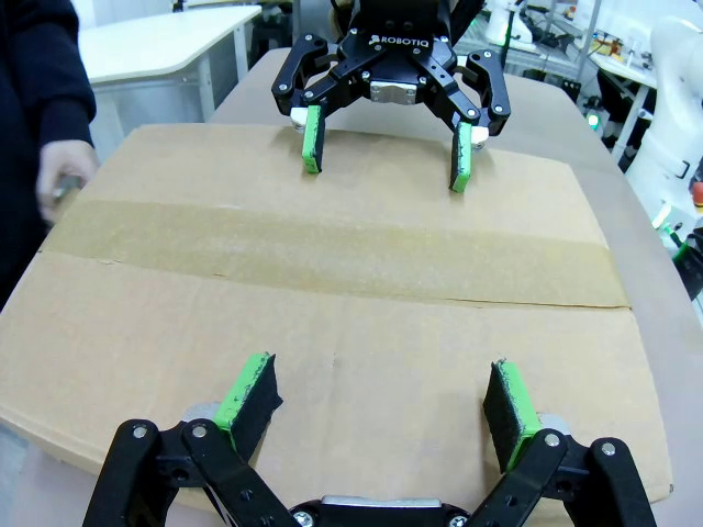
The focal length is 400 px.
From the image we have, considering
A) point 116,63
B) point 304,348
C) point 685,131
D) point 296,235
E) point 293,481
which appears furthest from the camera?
point 116,63

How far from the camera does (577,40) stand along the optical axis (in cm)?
137.9

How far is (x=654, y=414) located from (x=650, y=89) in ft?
6.096

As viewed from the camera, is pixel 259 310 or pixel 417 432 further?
pixel 259 310

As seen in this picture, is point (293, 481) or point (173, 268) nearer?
point (293, 481)

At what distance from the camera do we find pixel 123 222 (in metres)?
0.201

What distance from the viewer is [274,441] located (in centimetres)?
12.7

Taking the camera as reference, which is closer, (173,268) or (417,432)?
(417,432)

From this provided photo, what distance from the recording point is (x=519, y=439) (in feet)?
0.317

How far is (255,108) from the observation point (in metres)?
0.530

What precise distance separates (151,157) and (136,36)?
1032 millimetres

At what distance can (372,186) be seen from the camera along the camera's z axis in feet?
0.752

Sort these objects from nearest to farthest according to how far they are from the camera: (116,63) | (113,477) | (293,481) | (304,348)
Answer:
(113,477) → (293,481) → (304,348) → (116,63)

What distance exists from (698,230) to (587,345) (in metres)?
0.646

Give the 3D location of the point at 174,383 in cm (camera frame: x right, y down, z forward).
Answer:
(-6.9, 4.4, 13.9)

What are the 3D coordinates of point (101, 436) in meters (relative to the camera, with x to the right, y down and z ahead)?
(-0.094, 0.062, 0.119)

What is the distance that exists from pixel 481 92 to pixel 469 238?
0.127 metres

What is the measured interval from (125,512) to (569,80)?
1774mm

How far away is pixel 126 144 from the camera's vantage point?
0.261 metres

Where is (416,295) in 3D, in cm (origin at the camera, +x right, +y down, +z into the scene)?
(2.8, 1.2, 17.3)

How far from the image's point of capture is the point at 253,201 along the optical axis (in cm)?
22.0

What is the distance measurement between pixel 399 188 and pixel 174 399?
6.49 inches

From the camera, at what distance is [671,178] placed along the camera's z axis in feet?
1.582
